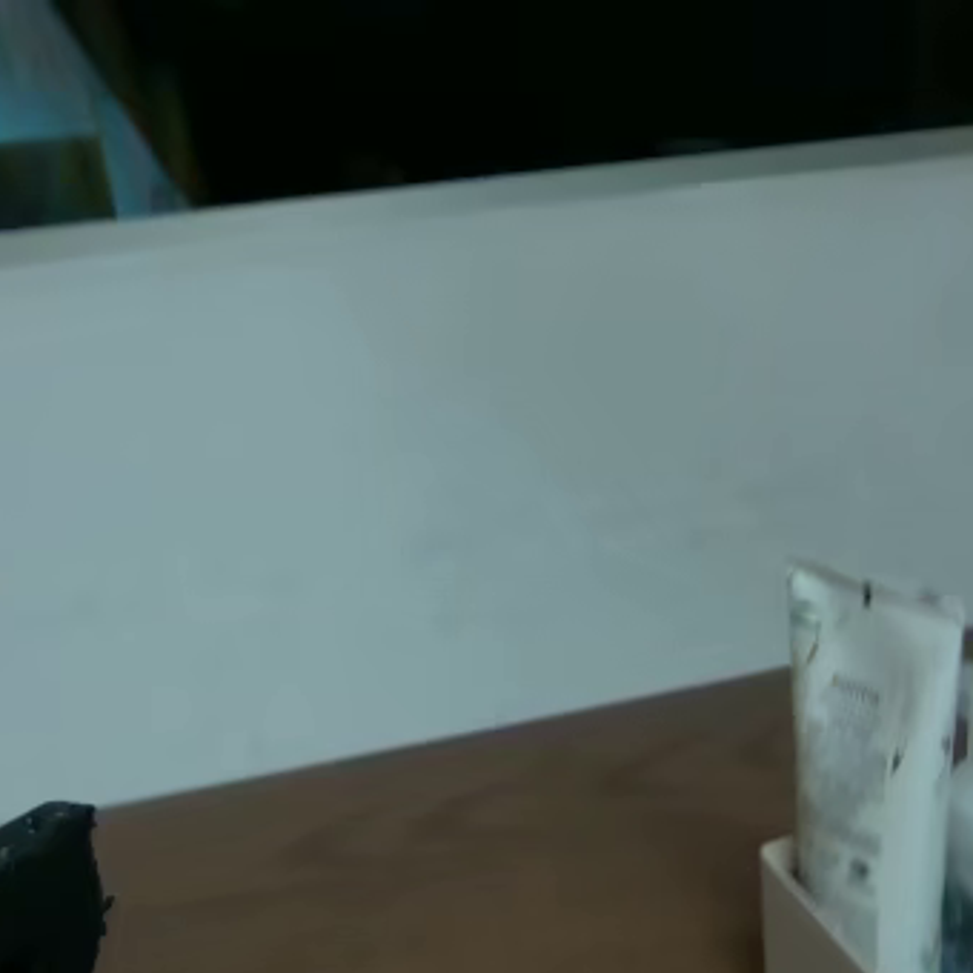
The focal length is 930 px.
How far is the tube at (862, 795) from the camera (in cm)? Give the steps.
Physical size ≈ 5.0 cm
Edge pixels: (800, 791), (948, 801)
Size in the image = √((948 - 800)² + (801 - 791)²) = 148 px
Depth = focal length · physical size / size in the image = 930 · 5.0 / 148 = 31.4 cm
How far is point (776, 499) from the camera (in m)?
0.67
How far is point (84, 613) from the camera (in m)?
0.59
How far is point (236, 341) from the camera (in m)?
0.57
